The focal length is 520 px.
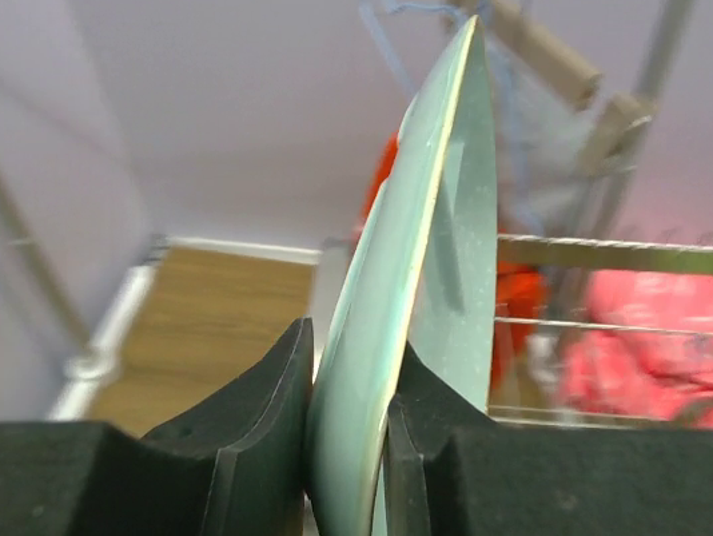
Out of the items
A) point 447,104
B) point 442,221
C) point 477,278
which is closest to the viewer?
point 447,104

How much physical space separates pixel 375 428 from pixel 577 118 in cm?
33.8

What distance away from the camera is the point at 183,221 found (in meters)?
0.93

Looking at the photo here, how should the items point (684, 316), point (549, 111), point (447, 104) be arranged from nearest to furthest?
1. point (447, 104)
2. point (549, 111)
3. point (684, 316)

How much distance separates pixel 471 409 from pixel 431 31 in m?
0.64

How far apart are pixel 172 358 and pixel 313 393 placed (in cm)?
70.4

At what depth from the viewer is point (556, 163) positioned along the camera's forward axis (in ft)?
1.29

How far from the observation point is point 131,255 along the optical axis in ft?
2.96

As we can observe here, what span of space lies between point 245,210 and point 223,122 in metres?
0.16

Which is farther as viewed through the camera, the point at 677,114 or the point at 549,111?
the point at 677,114

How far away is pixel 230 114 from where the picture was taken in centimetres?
76.4

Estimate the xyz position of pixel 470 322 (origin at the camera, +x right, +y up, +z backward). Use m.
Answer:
(0.052, -0.025, -0.235)

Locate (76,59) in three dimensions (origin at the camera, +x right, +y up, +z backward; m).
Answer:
(-0.374, 0.279, -0.703)

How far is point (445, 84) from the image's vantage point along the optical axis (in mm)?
151

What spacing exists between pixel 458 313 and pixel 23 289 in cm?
63.0

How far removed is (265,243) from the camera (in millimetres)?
936

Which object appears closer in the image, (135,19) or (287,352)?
(287,352)

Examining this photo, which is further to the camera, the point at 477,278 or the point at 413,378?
the point at 477,278

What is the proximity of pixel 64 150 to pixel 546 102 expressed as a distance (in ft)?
2.03

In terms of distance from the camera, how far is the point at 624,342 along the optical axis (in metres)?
0.72

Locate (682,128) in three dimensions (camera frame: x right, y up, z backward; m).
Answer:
(0.422, 0.179, -0.658)

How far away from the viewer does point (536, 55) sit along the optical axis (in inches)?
15.42

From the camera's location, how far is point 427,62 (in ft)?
2.17
